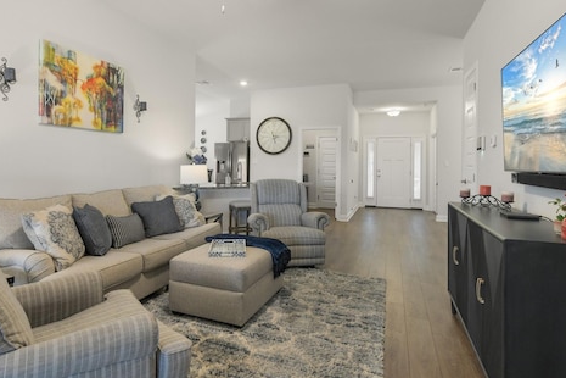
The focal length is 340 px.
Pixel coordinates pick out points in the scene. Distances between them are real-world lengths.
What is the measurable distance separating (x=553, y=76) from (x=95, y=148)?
3.67 meters

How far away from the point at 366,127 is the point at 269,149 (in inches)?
136

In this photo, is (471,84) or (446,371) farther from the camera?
(471,84)

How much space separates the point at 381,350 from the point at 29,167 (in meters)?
3.08

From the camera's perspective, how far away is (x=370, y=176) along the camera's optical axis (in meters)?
9.42

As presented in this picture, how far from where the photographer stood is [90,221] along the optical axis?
261 cm

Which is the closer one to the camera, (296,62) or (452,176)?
(296,62)

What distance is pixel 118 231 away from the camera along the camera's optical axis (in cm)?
288

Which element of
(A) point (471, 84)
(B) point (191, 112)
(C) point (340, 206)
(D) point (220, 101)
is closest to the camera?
(A) point (471, 84)

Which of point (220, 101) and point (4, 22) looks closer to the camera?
point (4, 22)

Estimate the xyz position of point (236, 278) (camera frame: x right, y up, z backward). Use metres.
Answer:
(-0.34, -0.63, -2.41)

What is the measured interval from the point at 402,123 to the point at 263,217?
6.55 meters

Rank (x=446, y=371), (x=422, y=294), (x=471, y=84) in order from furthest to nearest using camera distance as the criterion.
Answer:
(x=471, y=84), (x=422, y=294), (x=446, y=371)

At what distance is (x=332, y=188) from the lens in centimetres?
857

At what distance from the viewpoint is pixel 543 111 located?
1.94 metres

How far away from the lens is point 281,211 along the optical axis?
4.32 meters

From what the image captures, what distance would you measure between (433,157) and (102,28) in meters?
7.58

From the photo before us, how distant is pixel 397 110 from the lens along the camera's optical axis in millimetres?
8270

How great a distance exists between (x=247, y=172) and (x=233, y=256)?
5375 mm

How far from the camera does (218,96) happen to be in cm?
793

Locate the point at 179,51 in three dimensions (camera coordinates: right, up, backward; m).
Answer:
(-1.47, 1.94, -4.55)

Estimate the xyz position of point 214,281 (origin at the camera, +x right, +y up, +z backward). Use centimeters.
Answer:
(-51, -67, -247)

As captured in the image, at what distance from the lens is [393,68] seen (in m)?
5.82
